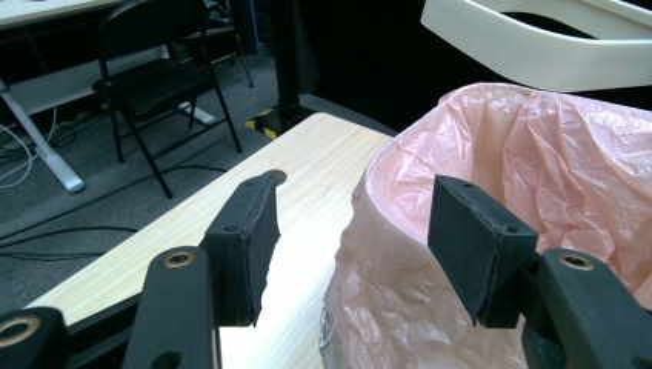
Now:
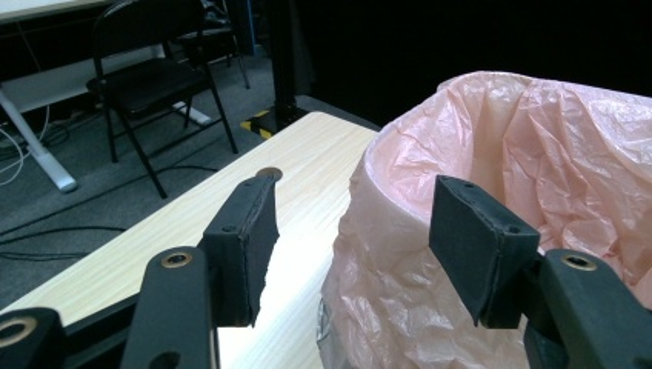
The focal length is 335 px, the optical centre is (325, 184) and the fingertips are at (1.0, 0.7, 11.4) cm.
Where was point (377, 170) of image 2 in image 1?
[377, 188]
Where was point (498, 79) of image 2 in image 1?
[498, 90]
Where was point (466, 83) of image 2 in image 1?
[466, 95]
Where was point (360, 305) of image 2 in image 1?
[361, 315]
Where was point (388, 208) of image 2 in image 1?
[387, 228]
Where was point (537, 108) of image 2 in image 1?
[536, 119]
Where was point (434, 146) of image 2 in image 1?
[433, 161]
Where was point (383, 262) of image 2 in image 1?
[384, 278]
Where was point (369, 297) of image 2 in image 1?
[371, 308]
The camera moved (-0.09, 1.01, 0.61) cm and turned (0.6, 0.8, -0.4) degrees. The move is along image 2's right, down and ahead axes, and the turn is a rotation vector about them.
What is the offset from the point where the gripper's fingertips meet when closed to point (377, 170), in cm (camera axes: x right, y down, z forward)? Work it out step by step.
Same point in image 1: (377, 188)
Lens distortion: small
With the camera's turn undone = (377, 188) rotated by (-0.6, -0.8, 0.4) degrees = (372, 192)
Shift in y = 192 - 170 = 22 px
Pixels from centre = 192 - 184 = 8 px
Depth = (focal length · move down - pixels from centre · move ahead) / shift = (335 · 1.01 - 8 · 0.61) / 22 = (338.35 - 4.88) / 22 = 333.47 / 22 = 15.2 cm
Right of the camera = (x - centre x) · depth / focal length = (377 - 325) · 15.2 / 335 = 2.4 cm
Down from the camera = (y - centre y) · depth / focal length = (170 - 184) · 15.2 / 335 = -0.6 cm
From the fingertips = (right, down, depth) - fingertips = (2.4, -0.6, 15.2) - (1.0, 0.7, 11.4) = (1.4, -1.3, 3.8) cm
Would the fingertips close on that exact spot? no
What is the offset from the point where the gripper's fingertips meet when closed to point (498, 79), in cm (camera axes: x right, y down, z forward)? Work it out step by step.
Same point in image 1: (498, 90)
Lens distortion: small
With the camera's turn undone = (498, 90) rotated by (-0.6, -0.8, 0.4) degrees = (492, 96)
Shift in y = 96 - 79 = 17 px
Pixels from centre = 96 - 184 = -88 px
Depth = (focal length · move down - pixels from centre · move ahead) / shift = (335 · 1.01 - (-88) · 0.61) / 17 = (338.35 - (-53.68)) / 17 = 392.03 / 17 = 23.1 cm
Right of the camera ≈ 12.1 cm
Down from the camera ≈ -7.4 cm
From the fingertips = (right, down, depth) - fingertips = (12.1, -7.4, 23.1) - (1.0, 0.7, 11.4) = (11.1, -8.1, 11.7) cm
Would the fingertips close on that exact spot? no
